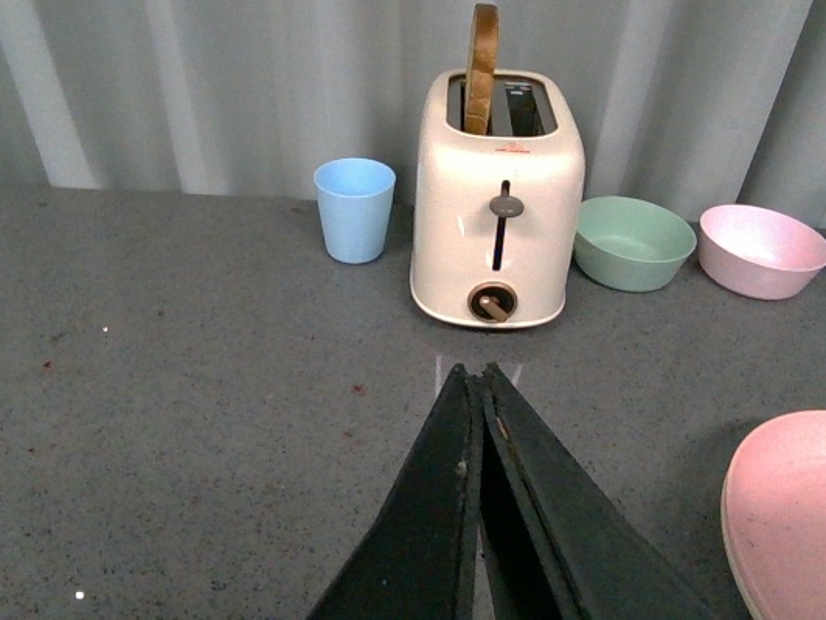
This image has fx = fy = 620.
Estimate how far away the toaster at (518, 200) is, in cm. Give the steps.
Physical span: about 12.5 cm
Endpoints: (416, 194), (579, 204)
Span in pixels = sqrt((579 - 416)^2 + (204 - 194)^2) = 163 px
Distance from the camera = focal length * physical span / span in pixels = 620 * 12.5 / 163 = 47.5 cm
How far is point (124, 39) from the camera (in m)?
0.65
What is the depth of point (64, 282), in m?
0.58
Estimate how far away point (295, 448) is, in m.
0.43
